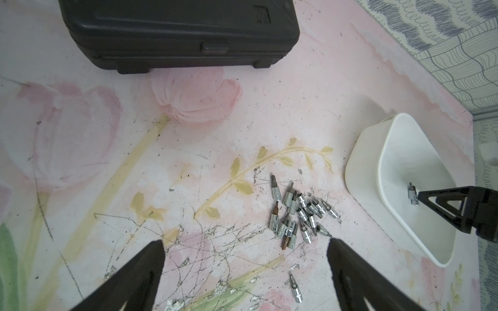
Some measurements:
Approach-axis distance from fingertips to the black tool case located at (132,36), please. Around 10.6cm
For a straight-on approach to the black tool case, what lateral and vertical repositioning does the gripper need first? 9.3cm to the left and 10.3cm up
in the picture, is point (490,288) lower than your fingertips Yes
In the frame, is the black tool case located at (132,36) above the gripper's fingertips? Yes
